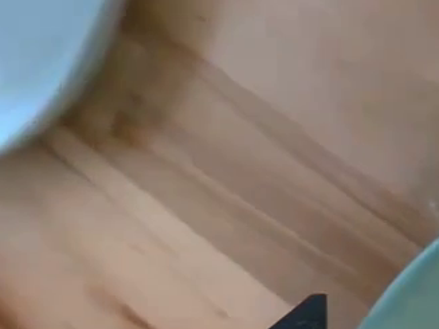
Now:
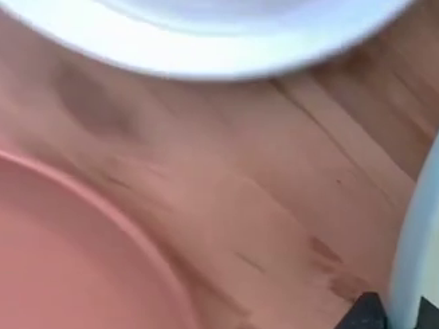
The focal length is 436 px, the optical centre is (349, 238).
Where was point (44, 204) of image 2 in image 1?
out of view
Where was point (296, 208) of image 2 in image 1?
[105, 278]
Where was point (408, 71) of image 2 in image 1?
[172, 118]
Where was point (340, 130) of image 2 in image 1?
[125, 193]
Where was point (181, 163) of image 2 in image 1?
[11, 246]
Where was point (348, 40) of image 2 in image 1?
[46, 106]
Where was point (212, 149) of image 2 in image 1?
[30, 230]
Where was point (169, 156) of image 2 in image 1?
[2, 241]
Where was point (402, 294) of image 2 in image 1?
moved
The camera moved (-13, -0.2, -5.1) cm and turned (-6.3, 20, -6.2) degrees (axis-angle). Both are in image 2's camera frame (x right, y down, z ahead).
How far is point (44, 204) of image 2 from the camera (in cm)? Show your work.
Same point in image 1: out of view, so can't triangulate
Depth by eye ≈ 17.1 cm
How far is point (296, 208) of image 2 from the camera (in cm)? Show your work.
Same point in image 1: (105, 278)
Lens distortion: small
Corrected for the turn = (105, 278) rotated by (6.3, -20, 6.2) degrees = (-157, 189)
Disparity in x = -157 − 296 = -453 px
Pixels from centre = -157 − 349 = -506 px
Depth = (focal length × move right − pixels from centre × move ahead) / disparity = (436 × (-13) − (-506) × (-5.1)) / (-453) = (-5668 − 2580.6) / (-453) = -8248.6 / (-453) = 18.2 cm
